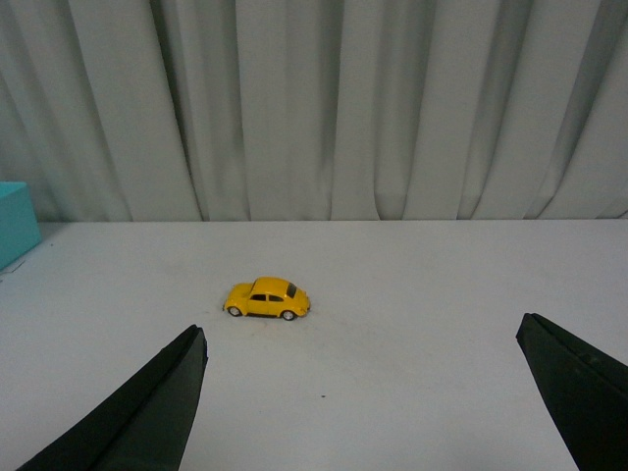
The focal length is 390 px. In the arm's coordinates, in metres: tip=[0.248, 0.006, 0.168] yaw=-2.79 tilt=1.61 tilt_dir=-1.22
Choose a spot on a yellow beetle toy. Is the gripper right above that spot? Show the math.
Yellow beetle toy: pixel (268, 299)
Where the gripper would land: below the picture
Error right in the picture ≈ -0.066 m
Error up in the picture ≈ 0.298 m
Picture right, in the arm's axes = (cos(yaw), sin(yaw)) = (cos(-2.79), sin(-2.79)) = (-0.939, -0.344)
Picture up, in the arm's axes = (-sin(yaw), cos(yaw)) = (0.344, -0.939)
Move = error right × picture right + error up × picture up = -0.066 × (-0.939, -0.344) + 0.298 × (0.344, -0.939) = (0.164, -0.257) m
Goal = tip + move = (0.248, 0.006) + (0.164, -0.257) = (0.412, -0.251) m
Distance to move = √(0.164² + (-0.257)²) = 0.305 m
Lined up (within 0.02 m)? 0.305 ≥ 0.02, so no
